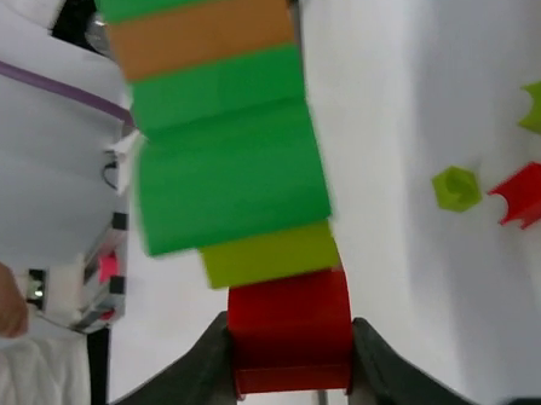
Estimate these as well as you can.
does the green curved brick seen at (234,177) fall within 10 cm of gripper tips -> Yep.
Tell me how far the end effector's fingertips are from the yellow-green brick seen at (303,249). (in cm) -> It's 5 cm.
